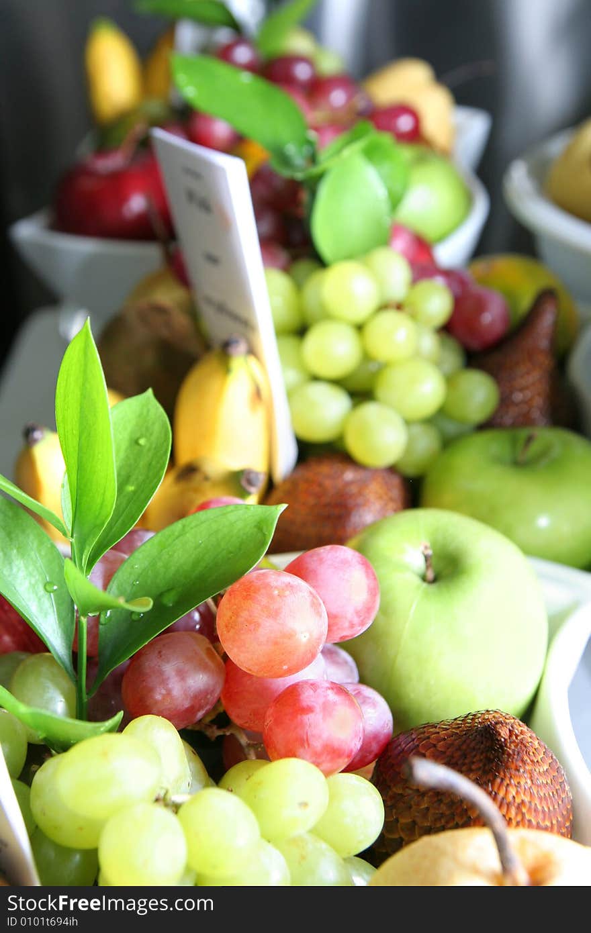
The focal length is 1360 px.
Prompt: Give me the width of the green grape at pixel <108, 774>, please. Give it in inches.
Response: Roughly 0.7 in.

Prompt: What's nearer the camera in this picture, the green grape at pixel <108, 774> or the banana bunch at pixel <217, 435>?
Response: The green grape is closer to the camera.

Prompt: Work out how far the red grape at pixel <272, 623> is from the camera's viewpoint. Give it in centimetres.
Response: 35.0 cm.

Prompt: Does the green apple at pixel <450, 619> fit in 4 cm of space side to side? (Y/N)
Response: N

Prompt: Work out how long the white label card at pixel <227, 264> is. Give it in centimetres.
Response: It's 12.7 cm long.

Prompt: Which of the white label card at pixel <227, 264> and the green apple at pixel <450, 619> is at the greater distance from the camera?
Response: Looks like the white label card.

